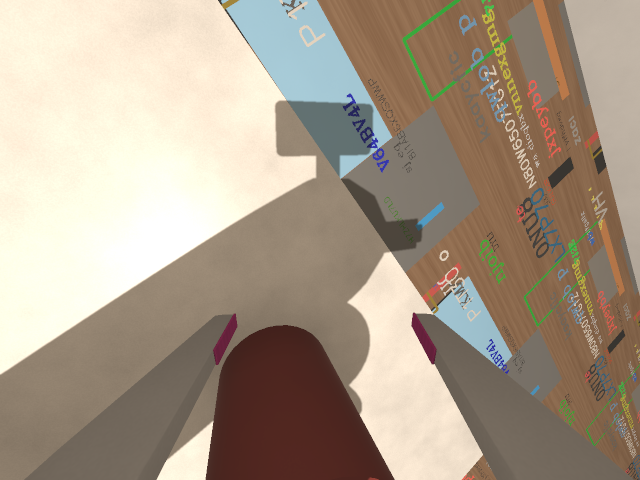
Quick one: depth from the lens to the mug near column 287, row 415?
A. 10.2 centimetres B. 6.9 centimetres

A

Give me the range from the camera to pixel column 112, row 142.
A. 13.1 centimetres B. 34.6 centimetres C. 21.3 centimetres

A

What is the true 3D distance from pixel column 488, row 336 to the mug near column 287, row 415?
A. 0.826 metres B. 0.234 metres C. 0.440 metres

B

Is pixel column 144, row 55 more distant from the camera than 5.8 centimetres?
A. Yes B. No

A

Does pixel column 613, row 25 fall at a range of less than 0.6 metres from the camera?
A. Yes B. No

A

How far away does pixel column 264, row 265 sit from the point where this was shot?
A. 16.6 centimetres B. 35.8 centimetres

A

